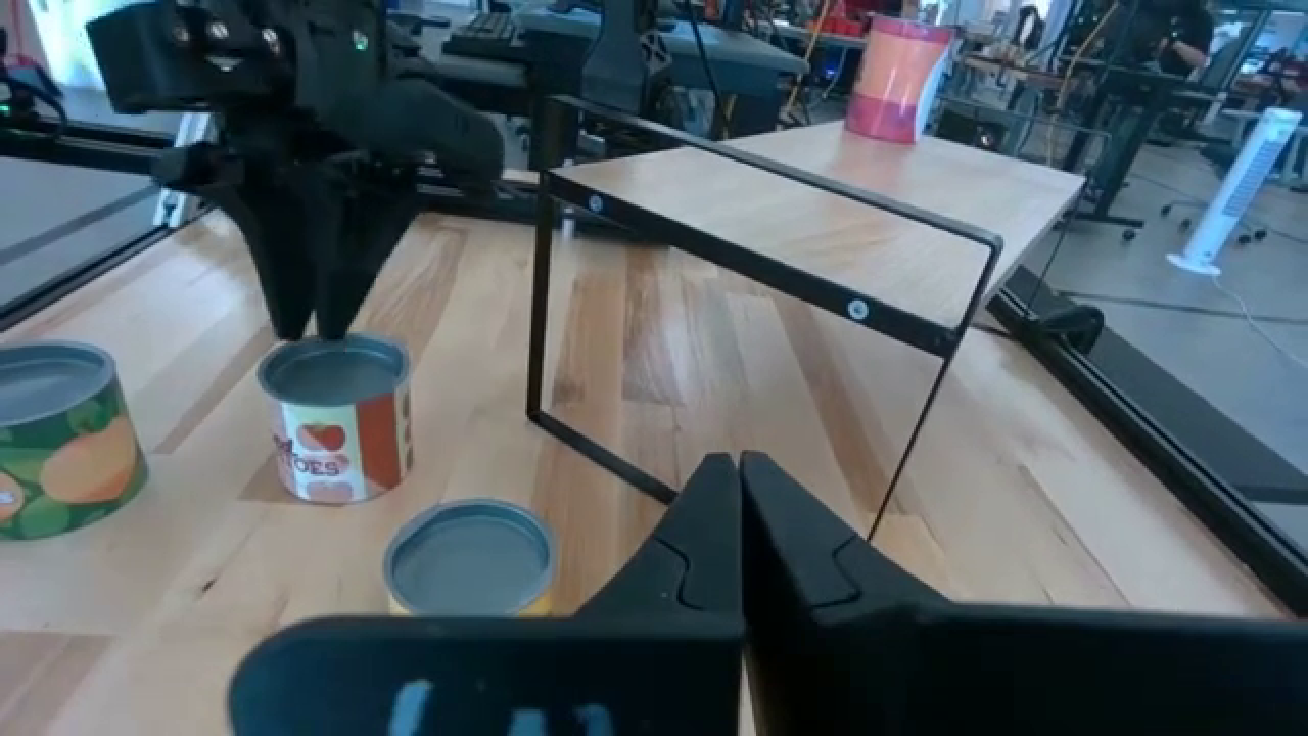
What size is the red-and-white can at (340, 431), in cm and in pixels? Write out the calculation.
Physical size ~ 7.7 cm
Opposite edges: (329, 343), (350, 501)
Size in pixels = sqrt((350 - 329)**2 + (501 - 343)**2) = 159 px
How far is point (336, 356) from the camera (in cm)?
32.2
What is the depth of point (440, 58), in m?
1.018
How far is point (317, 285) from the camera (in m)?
0.303
